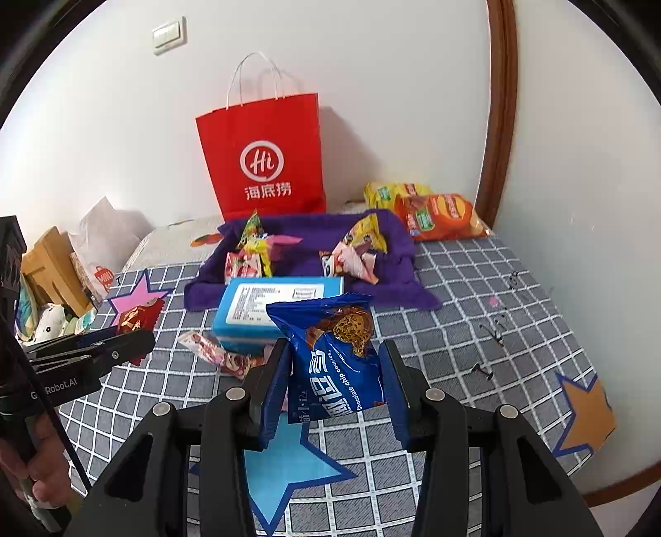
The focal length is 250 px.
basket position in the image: not visible
the blue box at pixel (241, 330) depth (from camera): 0.276 metres
the purple cloth at pixel (313, 235) depth from viewpoint: 0.496 metres
the blue cookie packet at pixel (336, 363) camera depth: 0.104 metres
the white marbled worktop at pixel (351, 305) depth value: not in view
